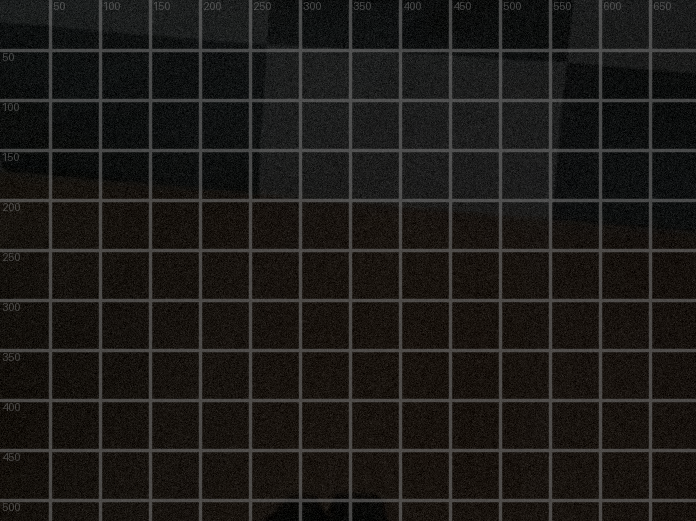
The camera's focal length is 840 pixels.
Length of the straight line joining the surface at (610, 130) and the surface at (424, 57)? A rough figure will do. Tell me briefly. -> My estimate is 10 cm.
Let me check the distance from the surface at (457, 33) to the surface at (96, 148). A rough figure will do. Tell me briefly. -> About 20 cm apart.
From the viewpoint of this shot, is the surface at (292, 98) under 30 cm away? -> No
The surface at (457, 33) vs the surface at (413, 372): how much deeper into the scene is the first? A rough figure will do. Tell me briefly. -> By about 9 cm.
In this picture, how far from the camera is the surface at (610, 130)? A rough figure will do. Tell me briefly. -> 43 cm.
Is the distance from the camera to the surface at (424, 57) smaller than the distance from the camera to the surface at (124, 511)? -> No
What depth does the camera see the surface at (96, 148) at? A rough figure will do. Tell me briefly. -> Its depth is about 47 cm.
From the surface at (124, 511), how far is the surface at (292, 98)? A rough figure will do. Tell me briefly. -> Estimated: 24 cm.
